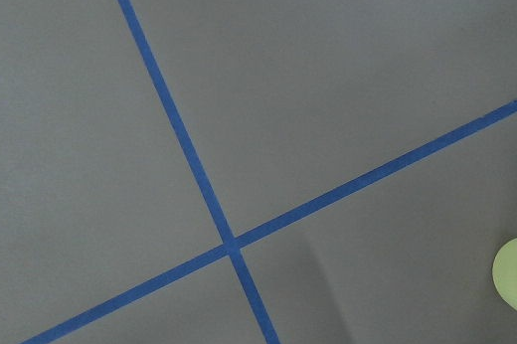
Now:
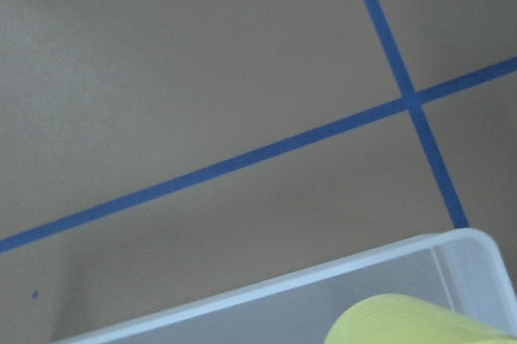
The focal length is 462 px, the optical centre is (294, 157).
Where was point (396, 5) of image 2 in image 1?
[213, 162]
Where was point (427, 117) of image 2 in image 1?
[245, 261]
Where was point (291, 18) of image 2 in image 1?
[123, 180]
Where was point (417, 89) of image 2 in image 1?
[235, 235]
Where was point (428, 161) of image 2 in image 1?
[249, 302]
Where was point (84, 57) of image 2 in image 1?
out of view
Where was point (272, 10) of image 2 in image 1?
[106, 174]
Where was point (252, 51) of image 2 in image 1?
[89, 213]
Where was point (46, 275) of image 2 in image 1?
out of view
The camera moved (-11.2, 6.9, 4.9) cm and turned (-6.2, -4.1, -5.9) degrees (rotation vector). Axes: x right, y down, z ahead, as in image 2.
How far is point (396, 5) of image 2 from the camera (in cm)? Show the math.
Same point in image 1: (213, 162)
Lens distortion: small
Without the rotation = (213, 162) rotated by (6.2, 4.1, 5.9) degrees = (249, 105)
Shift in x = 249 - 396 = -147 px
Pixels from centre = 249 - 294 = -45 px
Depth = (focal length * move right - pixels from centre * move ahead) / shift = (462 * (-11.2) - (-45) * 4.9) / (-147) = (-5174.4 - (-220.5)) / (-147) = -4953.9 / (-147) = 33.7 cm
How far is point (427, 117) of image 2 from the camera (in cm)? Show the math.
Same point in image 1: (245, 261)
Lens distortion: small
Without the rotation = (245, 261) rotated by (6.2, 4.1, 5.9) degrees = (271, 205)
Shift in x = 271 - 427 = -156 px
Pixels from centre = 271 - 294 = -23 px
Depth = (focal length * move right - pixels from centre * move ahead) / shift = (462 * (-11.2) - (-23) * 4.9) / (-156) = (-5174.4 - (-112.7)) / (-156) = -5061.7 / (-156) = 32.4 cm
